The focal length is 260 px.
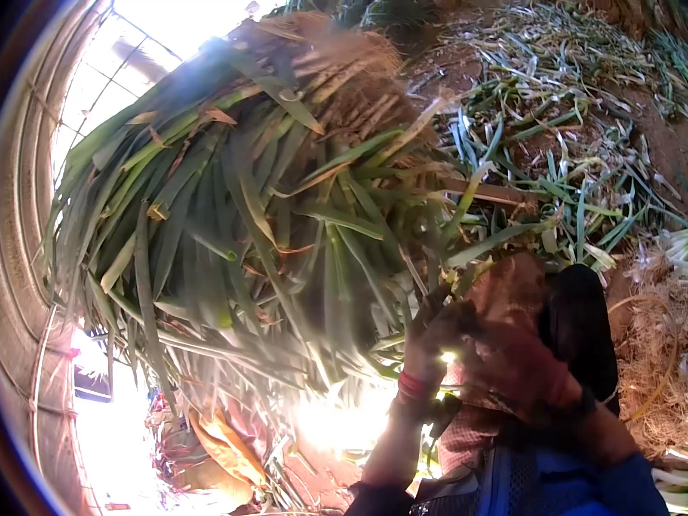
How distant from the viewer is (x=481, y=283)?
542mm

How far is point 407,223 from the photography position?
2.180 feet

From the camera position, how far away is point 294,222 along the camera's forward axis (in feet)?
1.701

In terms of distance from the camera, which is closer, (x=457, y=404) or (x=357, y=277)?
(x=457, y=404)

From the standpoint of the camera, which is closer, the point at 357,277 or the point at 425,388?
the point at 425,388

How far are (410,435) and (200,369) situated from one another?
0.467m

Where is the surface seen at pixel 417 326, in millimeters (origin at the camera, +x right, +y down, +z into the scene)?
(93, 88, 319)

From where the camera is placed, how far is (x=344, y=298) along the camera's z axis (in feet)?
1.618

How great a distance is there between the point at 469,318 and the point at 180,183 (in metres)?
0.492

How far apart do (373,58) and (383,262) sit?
0.492 metres

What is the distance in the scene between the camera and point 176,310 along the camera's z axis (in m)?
0.360

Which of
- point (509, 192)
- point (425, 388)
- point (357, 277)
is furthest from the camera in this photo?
point (509, 192)

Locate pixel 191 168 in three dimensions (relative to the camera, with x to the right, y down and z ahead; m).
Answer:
(-0.275, -0.155, 0.392)

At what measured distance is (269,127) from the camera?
47.1 cm

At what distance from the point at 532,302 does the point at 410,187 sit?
16.36 inches

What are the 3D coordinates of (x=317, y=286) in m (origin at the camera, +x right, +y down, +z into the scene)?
(-0.058, 0.061, 0.564)

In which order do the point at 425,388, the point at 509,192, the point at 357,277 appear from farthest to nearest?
1. the point at 509,192
2. the point at 357,277
3. the point at 425,388

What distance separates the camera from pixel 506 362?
25.4cm

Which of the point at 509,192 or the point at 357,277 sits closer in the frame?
the point at 357,277

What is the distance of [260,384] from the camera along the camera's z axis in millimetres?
578

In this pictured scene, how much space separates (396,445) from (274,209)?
0.481 meters

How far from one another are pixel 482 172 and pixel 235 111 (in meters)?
0.652

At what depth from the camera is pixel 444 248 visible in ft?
2.093
